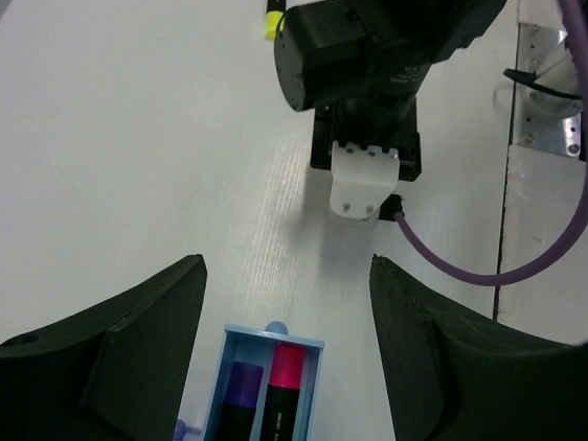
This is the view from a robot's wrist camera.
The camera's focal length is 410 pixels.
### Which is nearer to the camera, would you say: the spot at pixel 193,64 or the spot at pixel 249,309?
I'd say the spot at pixel 249,309.

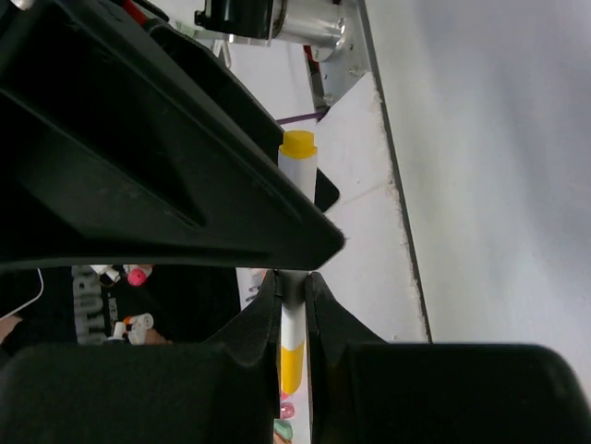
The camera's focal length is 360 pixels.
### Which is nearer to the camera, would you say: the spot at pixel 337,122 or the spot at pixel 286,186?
I'd say the spot at pixel 286,186.

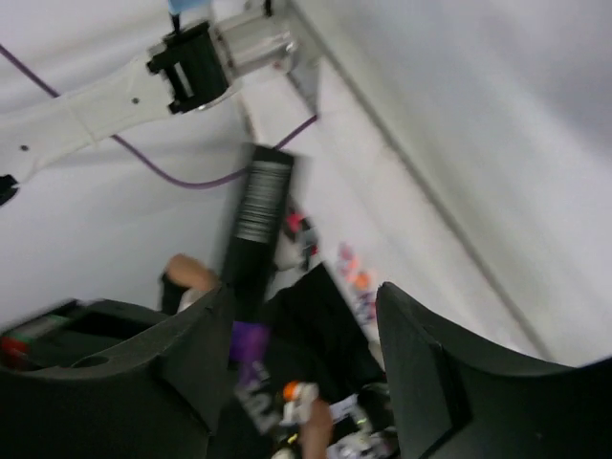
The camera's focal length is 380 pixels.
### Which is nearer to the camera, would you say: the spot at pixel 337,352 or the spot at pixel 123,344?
I'd say the spot at pixel 123,344.

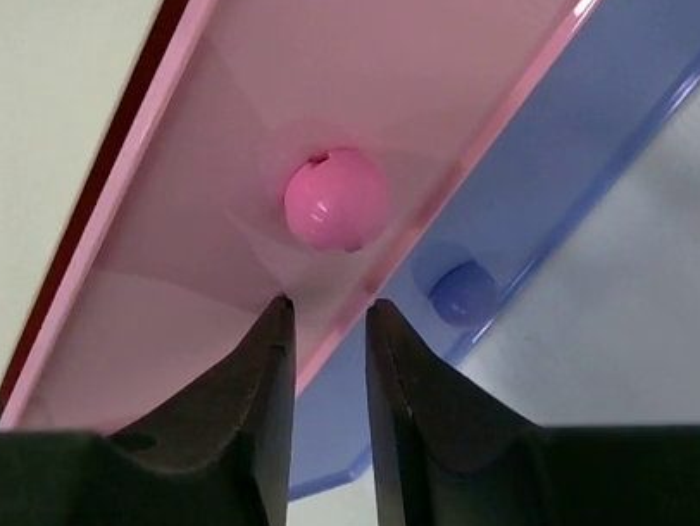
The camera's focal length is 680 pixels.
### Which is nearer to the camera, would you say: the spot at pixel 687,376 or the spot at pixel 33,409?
I'd say the spot at pixel 33,409.

